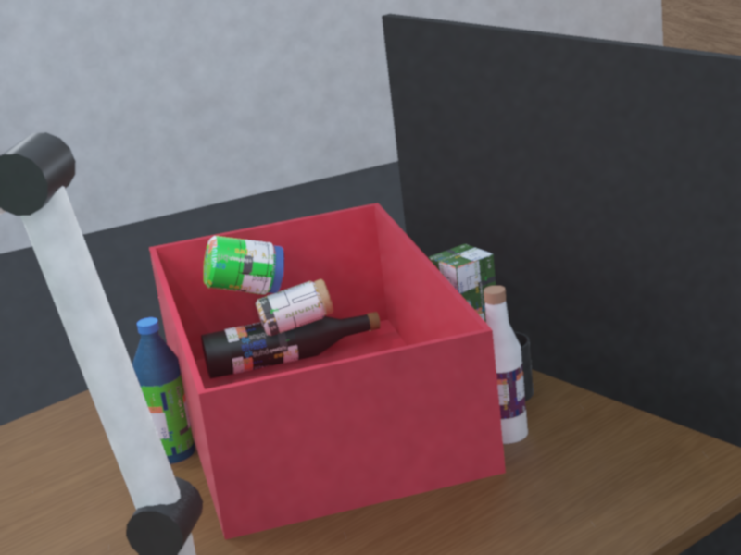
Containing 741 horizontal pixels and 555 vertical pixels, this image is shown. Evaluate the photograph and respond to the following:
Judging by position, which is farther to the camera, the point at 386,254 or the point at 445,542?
the point at 386,254

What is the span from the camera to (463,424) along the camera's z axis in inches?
74.03

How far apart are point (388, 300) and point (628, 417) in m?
0.548

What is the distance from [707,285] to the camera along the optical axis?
2.163 metres

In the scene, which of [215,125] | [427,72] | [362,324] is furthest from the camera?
[215,125]

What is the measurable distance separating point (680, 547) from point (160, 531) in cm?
65.2

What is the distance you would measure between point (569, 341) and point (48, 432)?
91.8 cm

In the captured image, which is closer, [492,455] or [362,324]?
[492,455]

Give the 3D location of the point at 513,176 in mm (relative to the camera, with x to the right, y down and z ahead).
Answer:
(253, -179, 2434)

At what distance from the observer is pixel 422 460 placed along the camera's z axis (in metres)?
1.883

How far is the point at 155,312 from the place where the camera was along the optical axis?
4.511m

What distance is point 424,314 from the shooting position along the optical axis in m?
2.170

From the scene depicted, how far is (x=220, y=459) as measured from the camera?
1805 mm

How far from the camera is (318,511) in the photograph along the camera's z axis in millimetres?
1868

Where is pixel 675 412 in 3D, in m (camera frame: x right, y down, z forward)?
(0.512, 0.226, 2.309)

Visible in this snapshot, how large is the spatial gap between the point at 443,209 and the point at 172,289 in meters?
0.573

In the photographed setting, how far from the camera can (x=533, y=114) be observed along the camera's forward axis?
7.690 feet

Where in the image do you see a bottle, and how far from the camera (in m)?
[163, 391], 2.017 m
